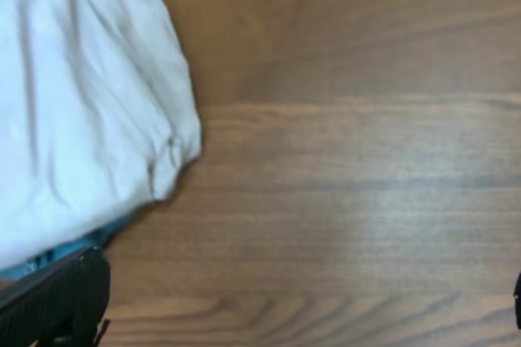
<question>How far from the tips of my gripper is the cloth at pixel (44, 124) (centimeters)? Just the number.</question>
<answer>27.4</answer>
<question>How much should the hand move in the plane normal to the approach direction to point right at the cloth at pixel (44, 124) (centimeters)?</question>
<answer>left: 18.6 / down: 6.0</answer>
